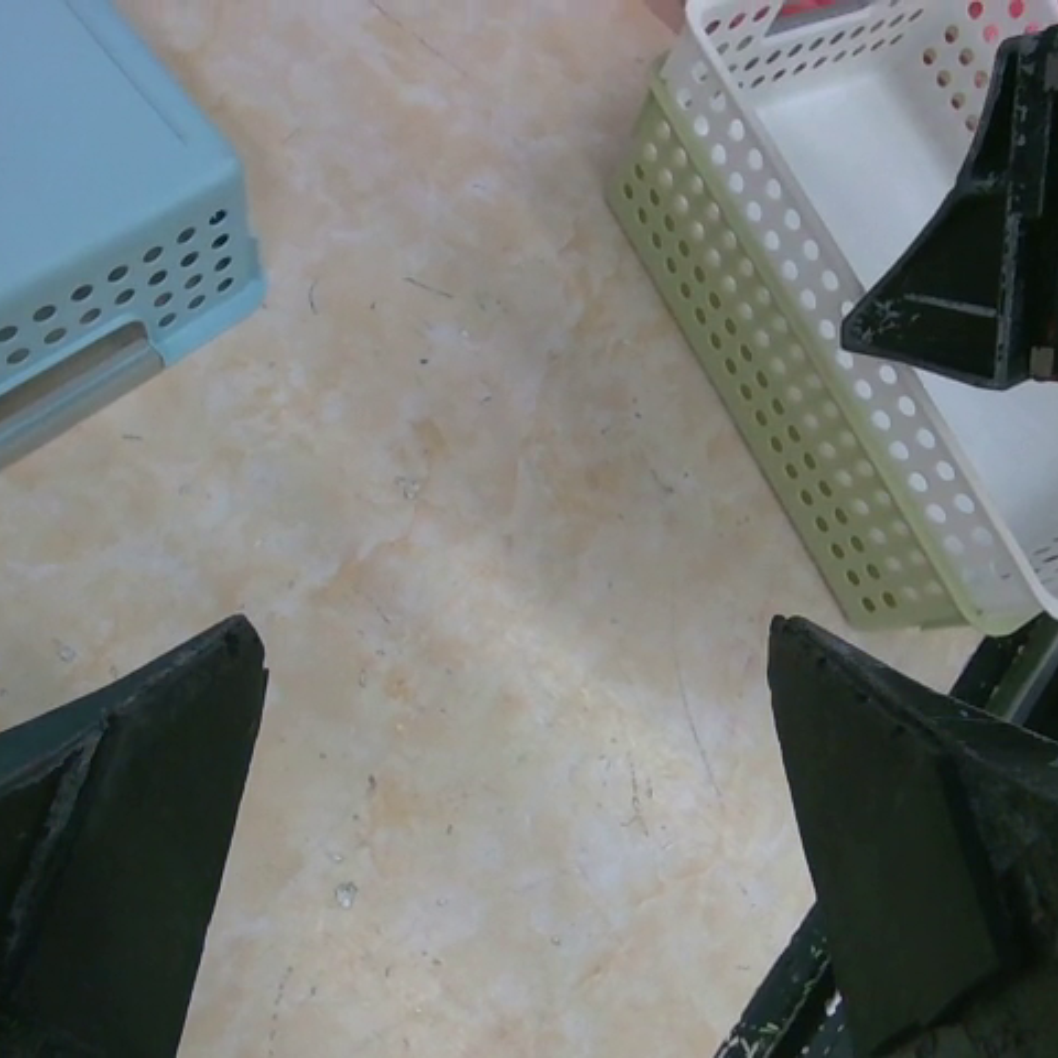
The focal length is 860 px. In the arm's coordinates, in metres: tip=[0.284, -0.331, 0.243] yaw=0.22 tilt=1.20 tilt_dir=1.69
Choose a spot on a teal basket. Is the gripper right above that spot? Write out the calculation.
Teal basket: at (23, 230)
Spot straight below the gripper: (388, 741)
Offset right in the picture ≈ -0.138 m
Offset up in the picture ≈ 0.155 m
Picture right, in the arm's axes = (cos(yaw), sin(yaw)) = (cos(0.22), sin(0.22)) = (0.976, 0.218)
Picture up, in the arm's axes = (-sin(yaw), cos(yaw)) = (-0.218, 0.976)
Move = offset right × picture right + offset up × picture up = -0.138 × (0.976, 0.218) + 0.155 × (-0.218, 0.976) = (-0.168, 0.121) m
New position = tip + move = (0.284, -0.331) + (-0.168, 0.121) = (0.116, -0.210) m
Distance to move = √((-0.168)² + 0.121²) = 0.207 m
Lined up (within 0.02 m)? 0.207 ≥ 0.02, so no
